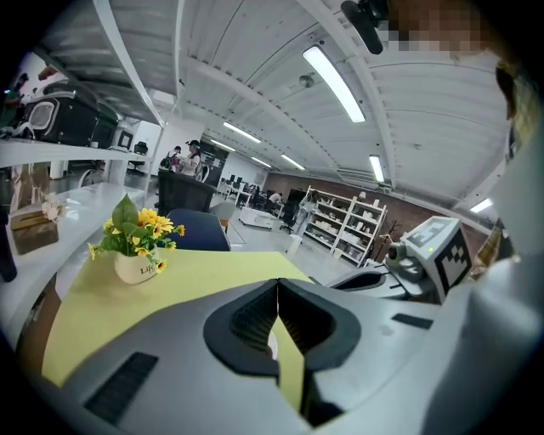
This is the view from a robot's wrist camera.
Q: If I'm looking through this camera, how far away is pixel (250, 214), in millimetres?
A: 3393 millimetres
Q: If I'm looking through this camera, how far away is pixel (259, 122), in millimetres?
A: 3219 millimetres
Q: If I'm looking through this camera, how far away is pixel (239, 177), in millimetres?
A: 4955 millimetres
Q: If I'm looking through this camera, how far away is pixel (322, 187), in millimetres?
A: 4995 millimetres
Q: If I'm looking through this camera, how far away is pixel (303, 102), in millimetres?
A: 1956 millimetres
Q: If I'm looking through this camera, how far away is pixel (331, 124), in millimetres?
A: 2246 millimetres
